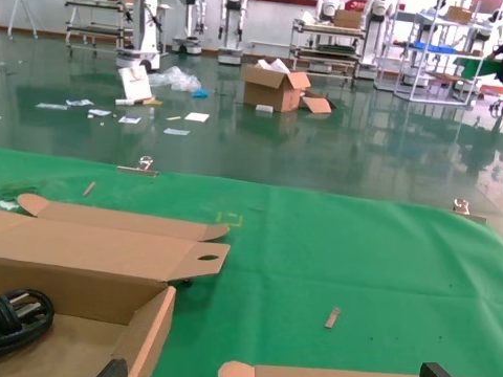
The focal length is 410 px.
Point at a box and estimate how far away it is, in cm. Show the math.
Position in the image: (276, 89)
Endpoints: (245, 86), (301, 93)
Size in pixels = sqrt((301 - 245)^2 + (93 - 86)^2) = 56 px
Real size ≈ 57.1 cm
Distance = focal length * real size / size in pixels = 410 * 57.1 / 56 = 418.1 cm
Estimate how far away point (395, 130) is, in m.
3.891
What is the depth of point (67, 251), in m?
0.435
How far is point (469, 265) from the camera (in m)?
0.558
